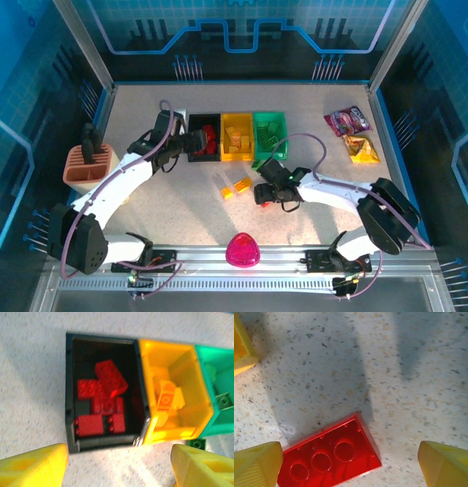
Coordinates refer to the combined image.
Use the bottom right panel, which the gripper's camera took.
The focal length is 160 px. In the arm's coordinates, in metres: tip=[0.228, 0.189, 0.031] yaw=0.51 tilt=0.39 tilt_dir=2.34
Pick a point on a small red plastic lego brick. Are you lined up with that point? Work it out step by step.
Small red plastic lego brick: at (332, 456)
Spot straight below the gripper: (350, 448)
Gap right in the picture ≈ -0.011 m
Gap up in the picture ≈ -0.005 m
Picture right, in the arm's axes = (cos(yaw), sin(yaw)) = (cos(0.51), sin(0.51)) = (0.873, 0.488)
Picture up, in the arm's axes = (-sin(yaw), cos(yaw)) = (-0.488, 0.873)
Move = gap right * picture right + gap up * picture up = -0.011 * (0.873, 0.488) + (-0.005) * (-0.488, 0.873) = (-0.007, -0.010) m
Target = tip + move = (0.228, 0.189) + (-0.007, -0.010) = (0.221, 0.179) m
Length of the move = sqrt((-0.007)^2 + (-0.010)^2) = 0.012 m
Lined up (within 0.02 m)? 0.012 < 0.02, so yes
